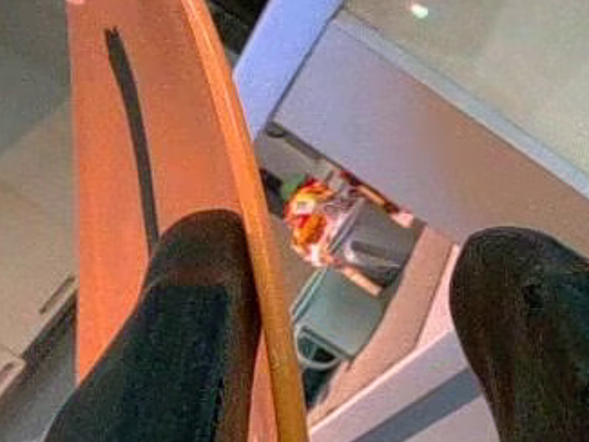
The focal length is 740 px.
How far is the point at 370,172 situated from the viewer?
1.522 feet

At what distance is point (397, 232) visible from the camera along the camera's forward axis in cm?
85.0

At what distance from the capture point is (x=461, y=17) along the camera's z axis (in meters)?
0.478

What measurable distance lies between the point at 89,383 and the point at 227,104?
47 millimetres

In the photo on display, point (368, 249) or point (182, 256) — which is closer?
point (182, 256)

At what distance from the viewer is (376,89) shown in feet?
1.365

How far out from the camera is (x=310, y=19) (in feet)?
1.342

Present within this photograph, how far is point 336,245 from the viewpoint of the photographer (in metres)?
0.850

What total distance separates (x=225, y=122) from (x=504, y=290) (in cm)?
4.4

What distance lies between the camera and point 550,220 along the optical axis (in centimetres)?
43.1

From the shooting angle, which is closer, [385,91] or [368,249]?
[385,91]

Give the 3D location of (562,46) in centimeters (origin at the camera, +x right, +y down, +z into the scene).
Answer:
(19.1, -12.4, 50.9)

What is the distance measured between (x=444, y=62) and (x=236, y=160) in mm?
369

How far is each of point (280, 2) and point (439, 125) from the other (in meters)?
0.115

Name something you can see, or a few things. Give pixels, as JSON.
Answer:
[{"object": "plate", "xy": [122, 236]}]

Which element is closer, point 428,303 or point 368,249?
point 428,303

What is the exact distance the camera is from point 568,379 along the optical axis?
6.7 centimetres

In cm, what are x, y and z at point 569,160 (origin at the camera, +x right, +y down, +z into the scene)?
(16.6, -3.7, 43.6)
